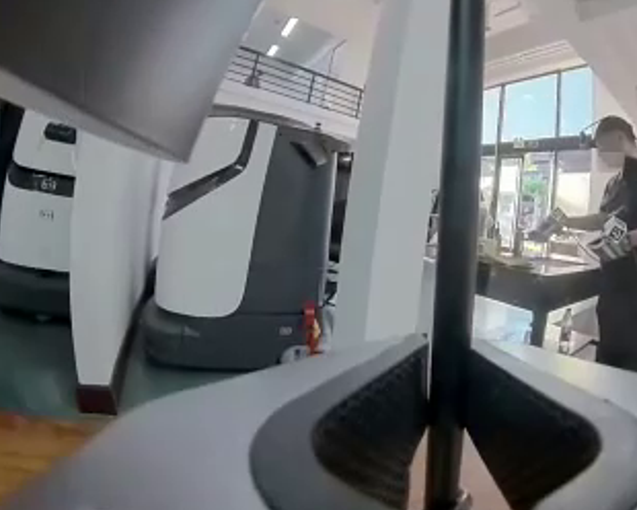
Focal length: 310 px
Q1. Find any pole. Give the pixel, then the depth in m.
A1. (451, 179), 0.09 m

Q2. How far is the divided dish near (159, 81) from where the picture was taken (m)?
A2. This photo doesn't show any divided dish.

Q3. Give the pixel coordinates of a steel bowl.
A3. This image doesn't seem to have a steel bowl in it.

